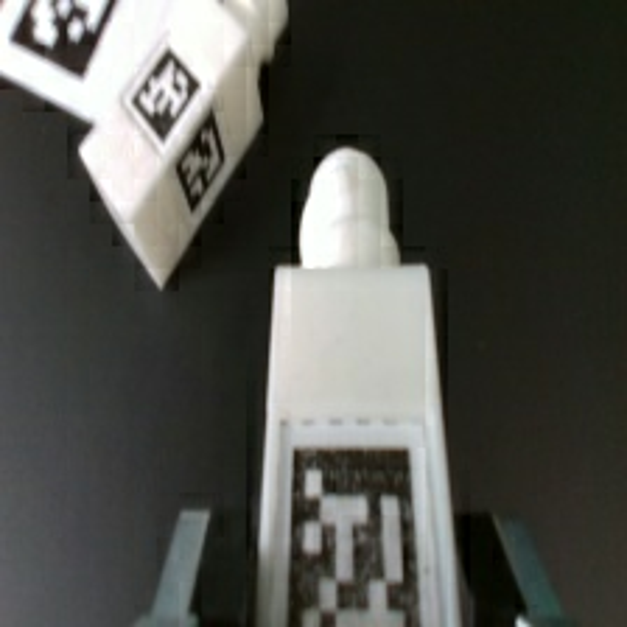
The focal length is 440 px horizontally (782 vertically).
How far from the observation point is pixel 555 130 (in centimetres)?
18.3

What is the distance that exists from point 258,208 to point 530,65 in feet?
0.402

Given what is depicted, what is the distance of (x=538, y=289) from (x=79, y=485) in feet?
0.570

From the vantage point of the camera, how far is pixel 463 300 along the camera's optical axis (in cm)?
16.8

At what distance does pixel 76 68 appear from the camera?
0.679 feet

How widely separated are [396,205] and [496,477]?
0.069 m

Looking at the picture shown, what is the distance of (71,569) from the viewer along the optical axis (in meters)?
0.154

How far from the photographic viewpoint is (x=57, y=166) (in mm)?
195

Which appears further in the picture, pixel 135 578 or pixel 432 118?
pixel 432 118

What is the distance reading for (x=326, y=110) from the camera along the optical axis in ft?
0.636

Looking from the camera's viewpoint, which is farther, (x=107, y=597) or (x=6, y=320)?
(x=6, y=320)

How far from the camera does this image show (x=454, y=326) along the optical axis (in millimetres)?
166

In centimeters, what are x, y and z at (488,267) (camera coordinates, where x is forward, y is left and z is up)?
(17.0, -6.6, 0.9)

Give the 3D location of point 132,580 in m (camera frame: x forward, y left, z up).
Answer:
(0.152, 0.063, -0.052)

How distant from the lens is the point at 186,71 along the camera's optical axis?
16.7 centimetres

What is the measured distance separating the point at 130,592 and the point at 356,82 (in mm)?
145

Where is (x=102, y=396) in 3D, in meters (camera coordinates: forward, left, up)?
(0.168, 0.081, -0.019)

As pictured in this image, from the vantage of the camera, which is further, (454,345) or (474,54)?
(474,54)

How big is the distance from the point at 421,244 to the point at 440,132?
3.2 centimetres

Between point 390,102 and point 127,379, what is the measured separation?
0.411 ft

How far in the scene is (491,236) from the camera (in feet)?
0.569
